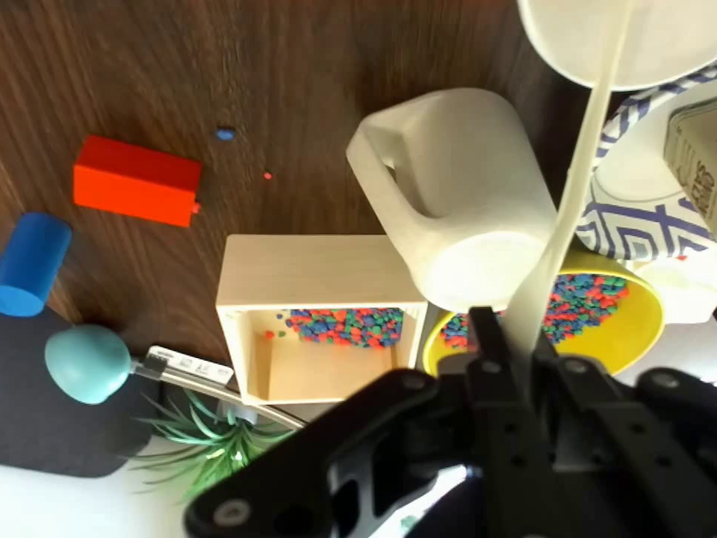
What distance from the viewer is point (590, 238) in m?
0.358

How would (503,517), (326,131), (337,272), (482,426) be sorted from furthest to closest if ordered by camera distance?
1. (337,272)
2. (326,131)
3. (482,426)
4. (503,517)

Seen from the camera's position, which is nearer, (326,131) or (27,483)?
(326,131)

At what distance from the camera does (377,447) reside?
0.103 metres

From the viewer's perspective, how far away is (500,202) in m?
0.252

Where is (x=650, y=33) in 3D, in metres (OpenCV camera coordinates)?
(0.100, -0.081, 0.181)

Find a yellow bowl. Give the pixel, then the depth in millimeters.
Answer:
[634, 321], 425 millimeters

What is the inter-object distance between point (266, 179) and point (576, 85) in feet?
0.647

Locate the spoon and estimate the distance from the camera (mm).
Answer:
(573, 195), 168 mm

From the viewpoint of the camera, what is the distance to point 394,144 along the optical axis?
0.960ft

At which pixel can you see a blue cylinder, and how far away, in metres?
(28, 264), 0.351 metres

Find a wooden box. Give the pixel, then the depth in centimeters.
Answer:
(298,273), 37.2 centimeters

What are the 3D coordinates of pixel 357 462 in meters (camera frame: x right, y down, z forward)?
(0.000, 0.035, 0.098)

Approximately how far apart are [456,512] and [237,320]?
31.6 centimetres

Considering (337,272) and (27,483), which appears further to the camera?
(27,483)

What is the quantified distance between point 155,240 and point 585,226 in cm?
29.6

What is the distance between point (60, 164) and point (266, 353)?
22.2 centimetres

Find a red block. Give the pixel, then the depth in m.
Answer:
(139,181), 0.318 m

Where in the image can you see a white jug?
(463, 172)

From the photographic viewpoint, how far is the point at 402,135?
298 mm

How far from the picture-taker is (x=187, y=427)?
1.386 meters

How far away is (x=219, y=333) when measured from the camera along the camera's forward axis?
49.7 centimetres

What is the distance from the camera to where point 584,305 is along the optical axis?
0.437 m
